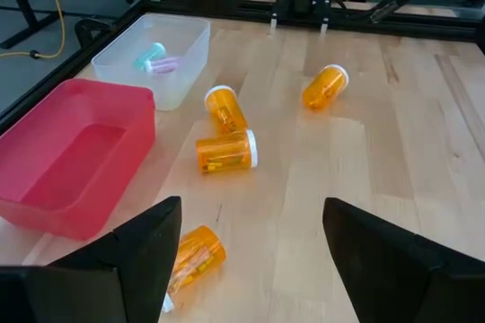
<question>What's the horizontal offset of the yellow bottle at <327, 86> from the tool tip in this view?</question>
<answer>5.5 inches right.</answer>
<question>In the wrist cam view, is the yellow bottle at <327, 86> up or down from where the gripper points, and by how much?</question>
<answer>0.7 inches up.</answer>
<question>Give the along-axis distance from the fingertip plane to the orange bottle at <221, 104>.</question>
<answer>12.0 inches.</answer>
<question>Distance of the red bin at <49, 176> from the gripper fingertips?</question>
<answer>13.0 inches.</answer>
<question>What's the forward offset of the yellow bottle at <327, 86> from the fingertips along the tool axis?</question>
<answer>13.8 inches.</answer>
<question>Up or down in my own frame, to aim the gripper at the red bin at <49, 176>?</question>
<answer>Down.</answer>
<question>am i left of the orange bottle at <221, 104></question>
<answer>No.</answer>
